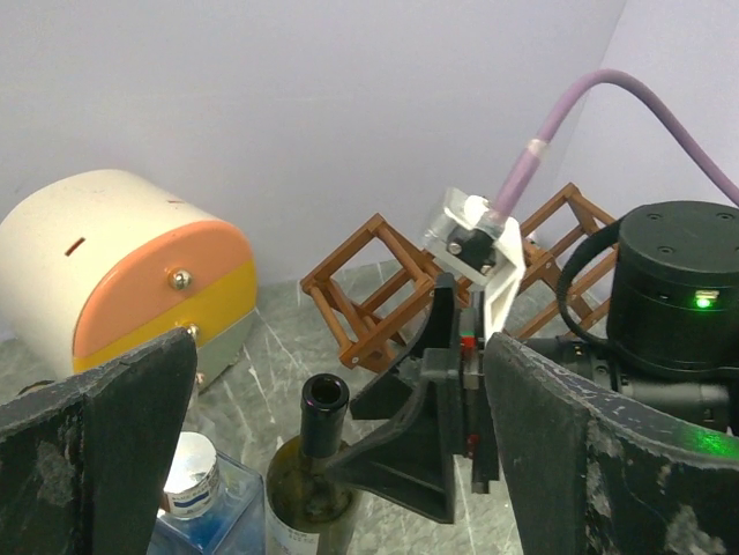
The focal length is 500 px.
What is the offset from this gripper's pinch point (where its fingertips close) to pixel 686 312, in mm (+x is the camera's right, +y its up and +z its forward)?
(135, 4, 49)

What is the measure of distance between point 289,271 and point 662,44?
26.39 inches

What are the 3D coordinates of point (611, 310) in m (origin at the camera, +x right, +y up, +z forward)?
(0.111, -0.015, 0.231)

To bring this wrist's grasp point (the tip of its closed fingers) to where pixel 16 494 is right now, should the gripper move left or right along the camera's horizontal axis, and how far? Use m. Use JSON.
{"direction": "left", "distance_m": 0.042}

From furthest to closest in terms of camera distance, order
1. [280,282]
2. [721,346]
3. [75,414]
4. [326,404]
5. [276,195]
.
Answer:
[280,282], [276,195], [326,404], [721,346], [75,414]

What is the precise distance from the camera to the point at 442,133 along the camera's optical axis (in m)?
0.80

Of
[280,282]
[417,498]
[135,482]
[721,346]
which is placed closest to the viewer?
[135,482]

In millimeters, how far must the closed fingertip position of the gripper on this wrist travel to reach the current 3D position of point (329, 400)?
181

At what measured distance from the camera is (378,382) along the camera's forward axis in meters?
0.33

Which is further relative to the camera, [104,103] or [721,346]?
[104,103]

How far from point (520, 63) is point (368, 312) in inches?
18.27

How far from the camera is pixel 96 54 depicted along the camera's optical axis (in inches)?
20.78

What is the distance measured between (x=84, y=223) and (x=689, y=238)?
492 millimetres

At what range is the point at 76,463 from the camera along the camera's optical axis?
8.5 centimetres

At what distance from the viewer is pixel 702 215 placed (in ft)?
0.71

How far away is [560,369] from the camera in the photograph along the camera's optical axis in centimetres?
11.2

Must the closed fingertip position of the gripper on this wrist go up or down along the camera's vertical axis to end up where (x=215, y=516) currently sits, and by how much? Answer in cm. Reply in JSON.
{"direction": "down", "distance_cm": 10.4}

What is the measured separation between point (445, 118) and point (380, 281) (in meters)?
0.28

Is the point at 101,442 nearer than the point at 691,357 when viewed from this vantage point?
Yes

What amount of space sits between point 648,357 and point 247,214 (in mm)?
606

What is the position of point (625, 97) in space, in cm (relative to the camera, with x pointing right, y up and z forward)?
(42.0, 29.5, 82.4)

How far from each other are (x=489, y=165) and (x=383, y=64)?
0.966 ft

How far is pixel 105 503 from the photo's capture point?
0.312 feet

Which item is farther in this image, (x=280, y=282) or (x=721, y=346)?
(x=280, y=282)

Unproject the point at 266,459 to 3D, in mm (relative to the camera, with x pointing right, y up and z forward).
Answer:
(-121, -212, 577)

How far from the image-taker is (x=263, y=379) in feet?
2.19

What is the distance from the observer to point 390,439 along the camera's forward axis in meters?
0.26
